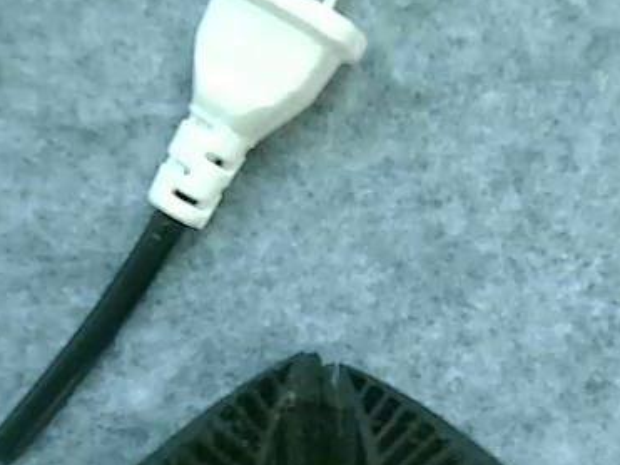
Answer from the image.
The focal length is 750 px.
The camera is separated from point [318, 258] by 4.8 in.
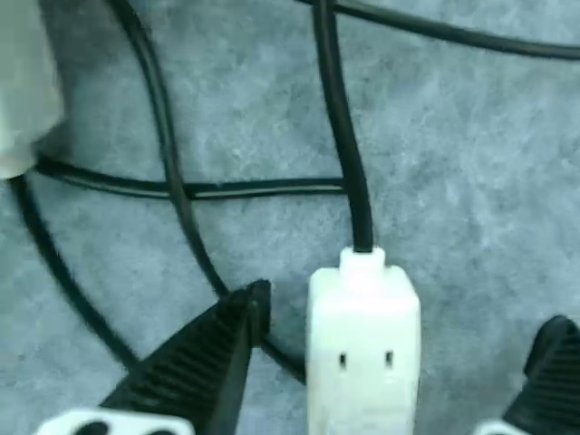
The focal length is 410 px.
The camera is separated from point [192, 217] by 4.7 in.
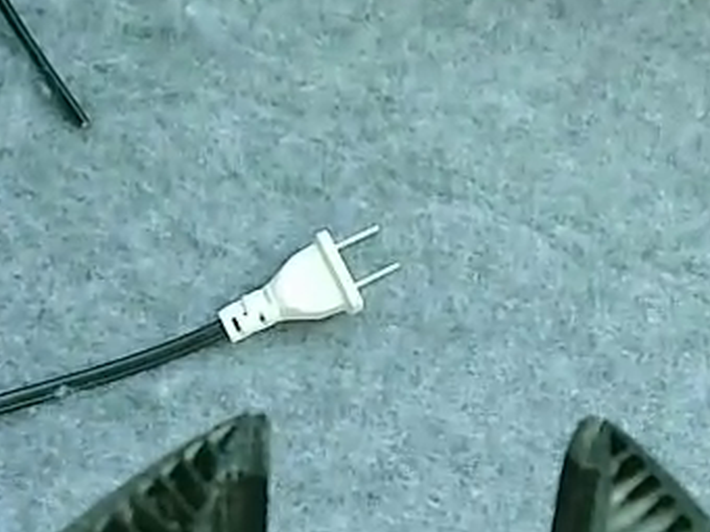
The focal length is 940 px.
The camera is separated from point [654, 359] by 11.8 in.
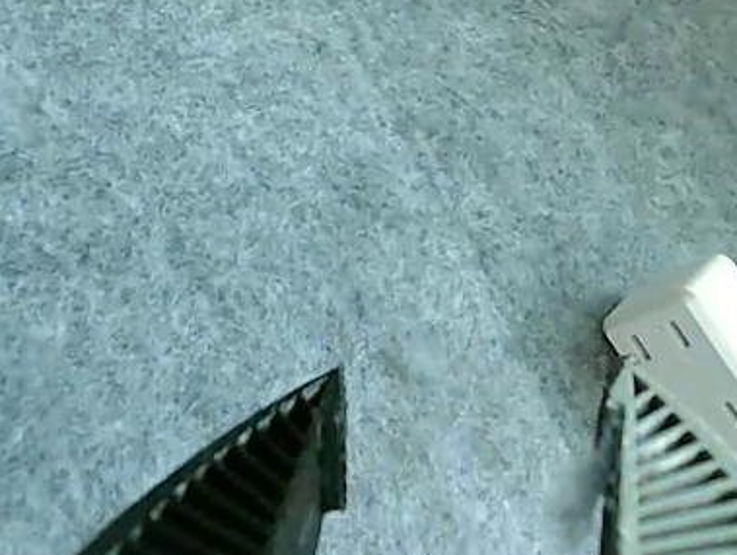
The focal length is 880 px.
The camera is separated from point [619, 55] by 10.3 in.
